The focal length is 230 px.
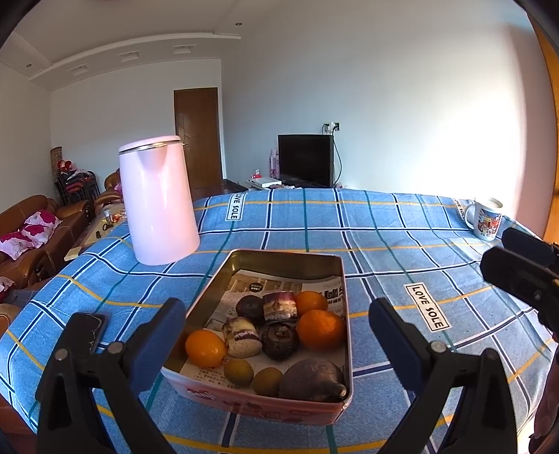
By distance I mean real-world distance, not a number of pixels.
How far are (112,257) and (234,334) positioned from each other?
0.313 metres

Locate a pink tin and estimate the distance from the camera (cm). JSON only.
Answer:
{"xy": [213, 304], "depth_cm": 24.4}

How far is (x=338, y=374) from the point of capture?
0.131 metres

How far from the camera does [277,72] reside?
2.158m

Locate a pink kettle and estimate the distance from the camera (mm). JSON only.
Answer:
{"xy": [157, 202], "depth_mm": 319}

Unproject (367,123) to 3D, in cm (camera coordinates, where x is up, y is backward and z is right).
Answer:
(76.3, -142.9, 64.5)

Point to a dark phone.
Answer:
[90,330]

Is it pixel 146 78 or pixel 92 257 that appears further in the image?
pixel 146 78

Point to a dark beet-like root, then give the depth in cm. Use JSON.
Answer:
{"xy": [312, 380], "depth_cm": 12.5}

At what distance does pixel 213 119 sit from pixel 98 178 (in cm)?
250.5

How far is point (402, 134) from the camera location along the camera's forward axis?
120.9cm

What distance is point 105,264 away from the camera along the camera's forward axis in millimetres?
306

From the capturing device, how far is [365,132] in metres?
1.470

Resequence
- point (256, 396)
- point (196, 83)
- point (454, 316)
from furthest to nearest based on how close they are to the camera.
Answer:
point (196, 83), point (454, 316), point (256, 396)

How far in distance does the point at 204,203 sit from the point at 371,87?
4.867 feet

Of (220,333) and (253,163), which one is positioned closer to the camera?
(220,333)

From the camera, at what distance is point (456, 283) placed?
263 mm

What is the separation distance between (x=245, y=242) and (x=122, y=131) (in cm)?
412.2

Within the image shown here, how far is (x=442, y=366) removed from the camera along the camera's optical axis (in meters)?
0.048

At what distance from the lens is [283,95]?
2.182 m

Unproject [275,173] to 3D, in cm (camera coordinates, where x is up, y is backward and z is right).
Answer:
(60.6, -250.3, -4.7)
